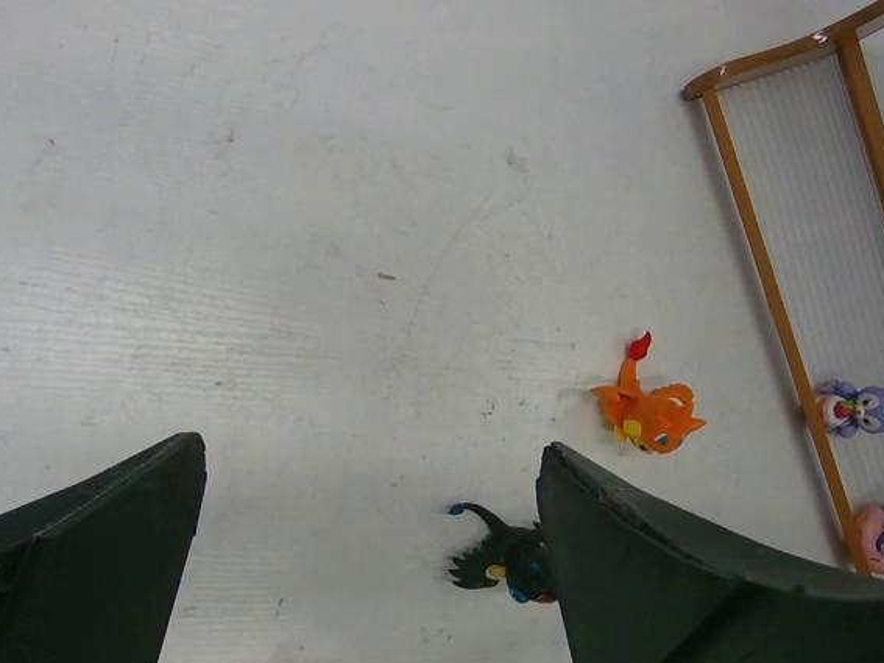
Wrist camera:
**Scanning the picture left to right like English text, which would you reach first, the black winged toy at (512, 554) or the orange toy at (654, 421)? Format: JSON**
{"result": "the black winged toy"}

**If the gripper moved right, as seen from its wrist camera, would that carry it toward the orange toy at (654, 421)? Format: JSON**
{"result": "yes"}

